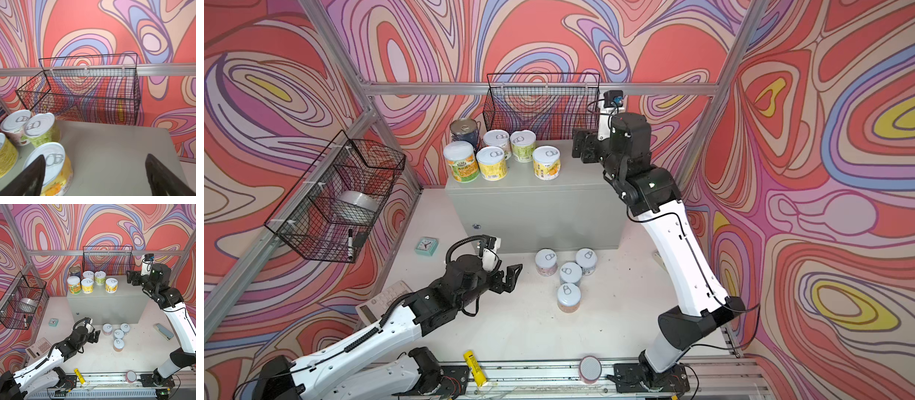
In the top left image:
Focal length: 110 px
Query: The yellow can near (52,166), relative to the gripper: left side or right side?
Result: left
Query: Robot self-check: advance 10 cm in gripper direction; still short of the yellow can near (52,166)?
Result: no
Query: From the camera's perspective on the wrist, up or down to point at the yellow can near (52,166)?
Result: down
